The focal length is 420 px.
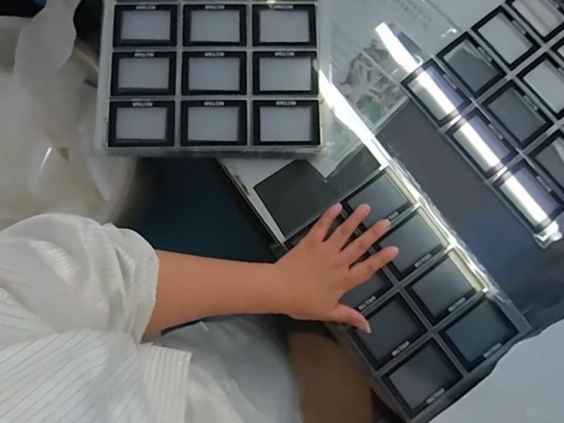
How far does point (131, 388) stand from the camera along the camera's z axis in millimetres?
257

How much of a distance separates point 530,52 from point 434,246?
316 millimetres

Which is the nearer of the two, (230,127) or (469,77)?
(230,127)

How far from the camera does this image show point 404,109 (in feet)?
1.996

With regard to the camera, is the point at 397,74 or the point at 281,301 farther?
the point at 397,74

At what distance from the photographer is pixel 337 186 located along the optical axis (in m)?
0.583

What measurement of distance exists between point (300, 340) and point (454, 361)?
0.353 meters

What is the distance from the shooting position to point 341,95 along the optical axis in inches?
23.45

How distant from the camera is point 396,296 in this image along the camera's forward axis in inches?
22.56

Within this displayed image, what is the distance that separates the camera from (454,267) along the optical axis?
582 millimetres

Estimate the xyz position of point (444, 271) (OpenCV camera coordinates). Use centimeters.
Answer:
(20.9, 7.7, 58.1)

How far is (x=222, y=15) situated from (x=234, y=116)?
14.1cm

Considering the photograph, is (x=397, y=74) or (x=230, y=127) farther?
(x=397, y=74)

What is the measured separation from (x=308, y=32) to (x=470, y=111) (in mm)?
254

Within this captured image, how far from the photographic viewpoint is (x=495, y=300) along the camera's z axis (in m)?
0.581

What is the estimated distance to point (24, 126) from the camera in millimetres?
900

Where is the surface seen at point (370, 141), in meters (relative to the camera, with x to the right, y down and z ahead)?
(0.122, -0.099, 0.594)

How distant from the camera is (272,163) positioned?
1.911 ft

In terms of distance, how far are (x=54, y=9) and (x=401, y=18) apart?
2.007 ft

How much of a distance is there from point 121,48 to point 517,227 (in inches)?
22.99

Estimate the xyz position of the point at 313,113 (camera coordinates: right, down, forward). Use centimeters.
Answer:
(4.0, -12.7, 53.9)
